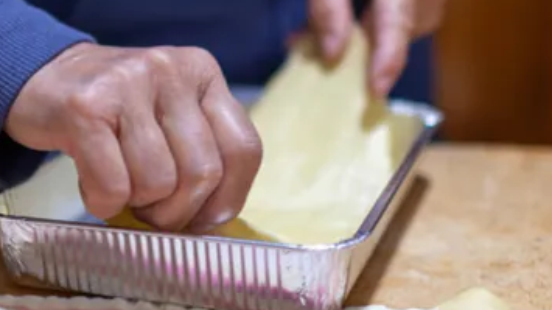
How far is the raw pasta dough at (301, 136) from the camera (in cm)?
79.2
